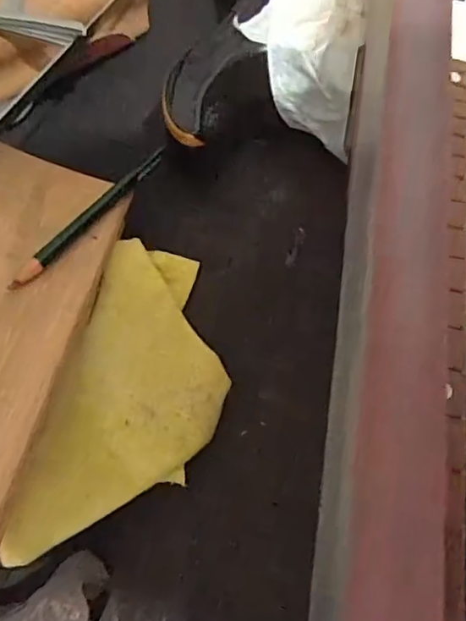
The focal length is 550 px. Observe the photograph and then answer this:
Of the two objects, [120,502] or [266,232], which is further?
[266,232]

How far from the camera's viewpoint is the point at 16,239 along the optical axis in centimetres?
24.8

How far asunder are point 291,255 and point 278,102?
85 millimetres

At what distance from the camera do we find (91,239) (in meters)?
0.263

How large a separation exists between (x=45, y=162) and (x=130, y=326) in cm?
10.0

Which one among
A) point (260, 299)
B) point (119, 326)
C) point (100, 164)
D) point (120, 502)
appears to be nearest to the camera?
point (120, 502)

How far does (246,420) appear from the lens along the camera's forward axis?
0.907 ft

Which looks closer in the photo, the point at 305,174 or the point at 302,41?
the point at 302,41

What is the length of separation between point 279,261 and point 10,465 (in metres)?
0.181

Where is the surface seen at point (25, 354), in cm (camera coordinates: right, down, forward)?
(-7.9, 1.7, 20.9)

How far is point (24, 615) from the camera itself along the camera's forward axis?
214 mm

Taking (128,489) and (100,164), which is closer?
(128,489)

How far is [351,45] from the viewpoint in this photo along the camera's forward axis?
0.285 metres

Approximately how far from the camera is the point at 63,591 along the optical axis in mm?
222

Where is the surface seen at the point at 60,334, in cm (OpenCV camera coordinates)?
(-6.9, 1.0, 22.2)

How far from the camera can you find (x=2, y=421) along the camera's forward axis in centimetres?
19.0

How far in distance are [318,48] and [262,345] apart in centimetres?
15.8

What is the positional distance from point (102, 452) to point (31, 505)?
1.52 inches

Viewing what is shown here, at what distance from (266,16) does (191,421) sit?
0.714 ft

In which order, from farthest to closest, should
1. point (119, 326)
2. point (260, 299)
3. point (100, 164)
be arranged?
1. point (100, 164)
2. point (260, 299)
3. point (119, 326)

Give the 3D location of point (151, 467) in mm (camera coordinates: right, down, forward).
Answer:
(-36, 69, 244)

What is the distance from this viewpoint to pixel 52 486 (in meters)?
0.245

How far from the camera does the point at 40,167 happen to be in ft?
0.932
